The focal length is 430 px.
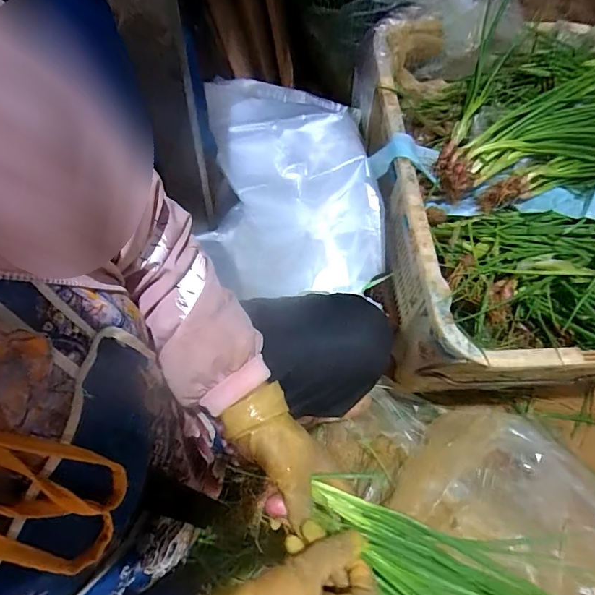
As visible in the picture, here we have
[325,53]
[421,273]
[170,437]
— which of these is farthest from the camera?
[325,53]

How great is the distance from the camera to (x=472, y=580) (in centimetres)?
34.4

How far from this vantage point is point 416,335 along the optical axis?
69.7 cm

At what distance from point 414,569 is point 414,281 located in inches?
17.25

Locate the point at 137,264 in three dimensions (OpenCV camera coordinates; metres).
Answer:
(-0.127, -0.026, 0.344)

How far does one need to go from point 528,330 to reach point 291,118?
1.782ft

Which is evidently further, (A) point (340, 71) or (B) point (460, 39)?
(A) point (340, 71)

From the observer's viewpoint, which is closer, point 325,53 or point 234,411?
point 234,411

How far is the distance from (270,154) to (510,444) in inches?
26.24

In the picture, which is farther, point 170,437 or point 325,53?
point 325,53

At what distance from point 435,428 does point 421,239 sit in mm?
370

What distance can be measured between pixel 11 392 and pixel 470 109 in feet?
2.325

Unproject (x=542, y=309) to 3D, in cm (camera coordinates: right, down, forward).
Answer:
(35.6, 1.8, 63.5)

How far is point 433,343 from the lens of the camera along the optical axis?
0.646 metres

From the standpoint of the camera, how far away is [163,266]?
1.179ft

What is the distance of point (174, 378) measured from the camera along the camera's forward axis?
365mm

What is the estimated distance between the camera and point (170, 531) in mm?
445

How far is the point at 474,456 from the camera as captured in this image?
29.34 inches

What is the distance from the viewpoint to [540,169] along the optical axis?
0.636 meters

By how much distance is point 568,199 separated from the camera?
0.639 meters

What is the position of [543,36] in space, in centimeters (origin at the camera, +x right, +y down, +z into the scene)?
(43.4, -46.2, 77.1)

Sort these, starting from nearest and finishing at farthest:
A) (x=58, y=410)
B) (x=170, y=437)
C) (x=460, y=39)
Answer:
(x=58, y=410)
(x=170, y=437)
(x=460, y=39)

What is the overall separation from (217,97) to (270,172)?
16.0cm
